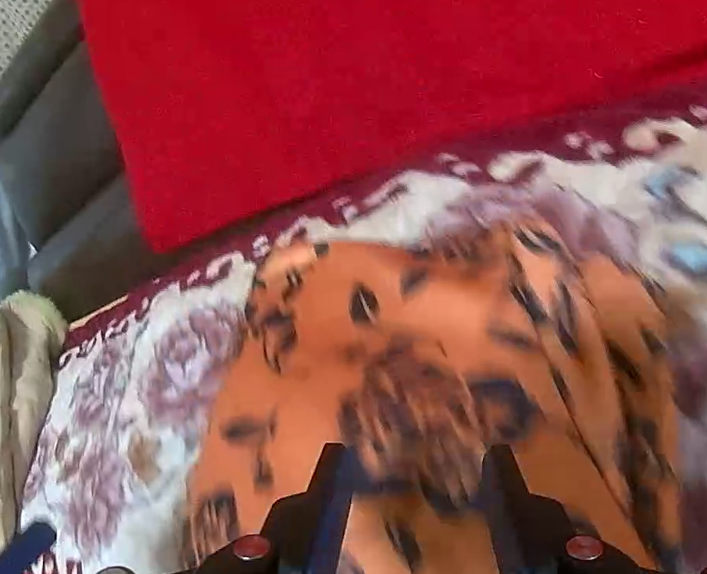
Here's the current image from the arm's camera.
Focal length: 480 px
(1) Guess how far the spot at 647,533 is from the lens. I need it in centimeters. Answer in JSON.
Solution: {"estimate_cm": 13.0}
(2) Which is the far one, the spot at 644,471 or the spot at 59,518? Answer in JSON.
Solution: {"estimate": "spot at 59,518"}
(3) Is the spot at 387,491 less than 20 centimeters from the camera? Answer in JSON.
Solution: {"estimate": true}
(4) From the camera's viewpoint, is the spot at 319,62 closer in than the spot at 589,393? Answer in JSON.
Solution: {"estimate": false}
(5) How far is the spot at 434,469 from me, looking through this camera (centimeters)? Answer in JSON.
Solution: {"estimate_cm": 15.6}
(6) Not the pixel distance, the real one: how far is the spot at 434,469 from the spot at 589,393 (centimeters)? Answer in JSON.
Solution: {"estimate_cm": 6.7}
